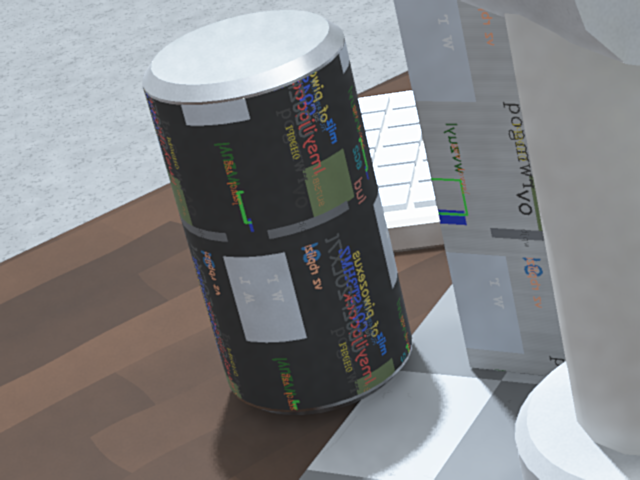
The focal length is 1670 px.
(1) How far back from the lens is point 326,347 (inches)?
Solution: Roughly 21.4 inches
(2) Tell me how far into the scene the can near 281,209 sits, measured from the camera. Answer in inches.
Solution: Roughly 20.4 inches
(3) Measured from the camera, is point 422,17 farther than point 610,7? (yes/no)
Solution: Yes
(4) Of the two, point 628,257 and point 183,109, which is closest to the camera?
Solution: Point 628,257
